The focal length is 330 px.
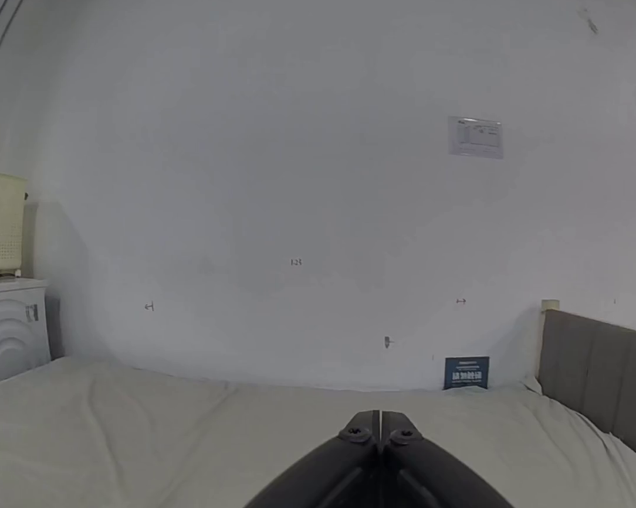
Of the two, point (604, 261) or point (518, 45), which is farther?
point (518, 45)

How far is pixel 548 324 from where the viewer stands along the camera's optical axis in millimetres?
961

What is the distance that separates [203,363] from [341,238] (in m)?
0.740

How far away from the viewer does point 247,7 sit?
130.5cm

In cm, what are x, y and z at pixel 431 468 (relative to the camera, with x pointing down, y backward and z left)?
(5.4, -6.8, -2.6)

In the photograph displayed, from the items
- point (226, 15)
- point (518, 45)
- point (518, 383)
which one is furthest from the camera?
point (226, 15)

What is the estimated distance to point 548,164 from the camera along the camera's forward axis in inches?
43.32

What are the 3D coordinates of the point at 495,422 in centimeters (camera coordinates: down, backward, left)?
(47.6, -75.8, -48.3)

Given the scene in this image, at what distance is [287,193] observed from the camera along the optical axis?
1.242 metres

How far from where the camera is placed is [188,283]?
4.215 ft

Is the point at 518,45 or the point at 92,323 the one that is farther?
the point at 92,323

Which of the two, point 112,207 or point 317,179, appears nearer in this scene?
point 317,179

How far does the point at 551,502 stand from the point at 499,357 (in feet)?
2.508

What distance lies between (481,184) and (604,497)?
1.088 m

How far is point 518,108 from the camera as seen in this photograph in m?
1.126

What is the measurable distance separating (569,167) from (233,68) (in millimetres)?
1492

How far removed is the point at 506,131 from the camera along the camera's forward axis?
113.1cm

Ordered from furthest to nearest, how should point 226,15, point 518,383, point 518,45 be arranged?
point 226,15 > point 518,45 > point 518,383

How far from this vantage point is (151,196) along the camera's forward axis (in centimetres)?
132.8

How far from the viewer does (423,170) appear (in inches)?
46.20

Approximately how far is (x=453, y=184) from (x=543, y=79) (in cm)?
70.4

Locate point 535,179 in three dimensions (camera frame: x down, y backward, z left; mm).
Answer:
(-316, -1107, -849)

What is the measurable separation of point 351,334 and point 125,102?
1509 millimetres
